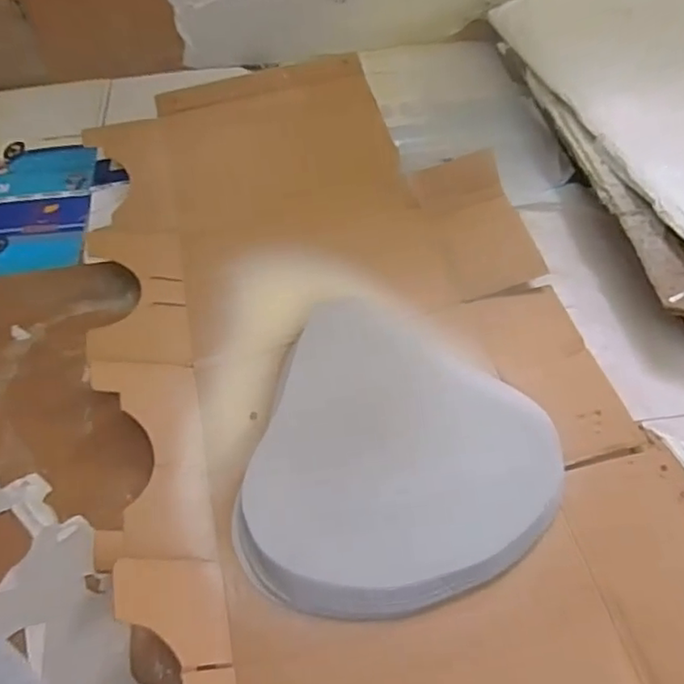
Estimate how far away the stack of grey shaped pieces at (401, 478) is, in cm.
64.5
